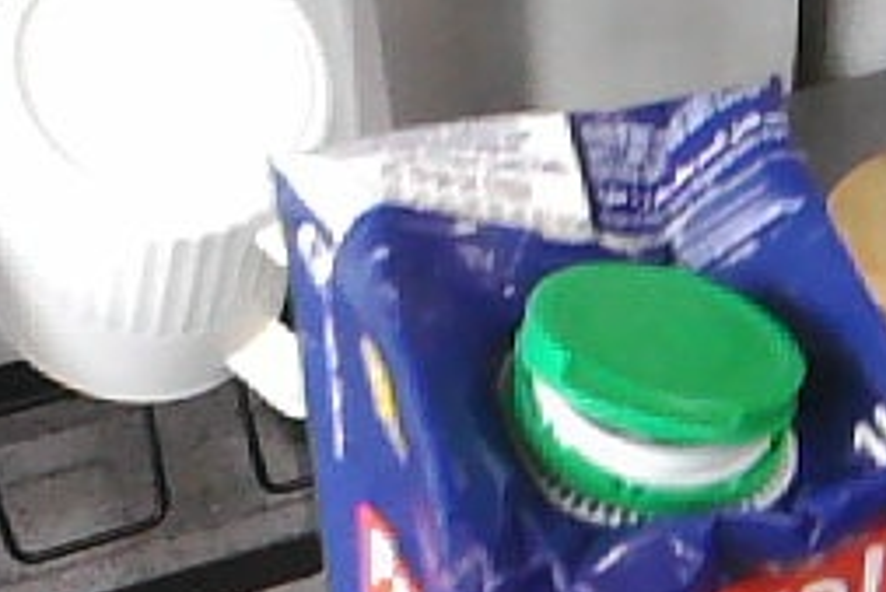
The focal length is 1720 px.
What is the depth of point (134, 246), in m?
0.362
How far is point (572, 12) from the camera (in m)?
0.651
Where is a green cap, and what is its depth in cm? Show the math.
Pixel: (653, 383)
Edge pixels: (513, 390), (796, 390)
Span in the image = 796 − 513 = 283 px
Actual span ≈ 3.0 cm
Depth = focal length × actual span / span in the image = 1720 × 3.0 / 283 = 18.2 cm
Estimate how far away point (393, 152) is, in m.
0.205
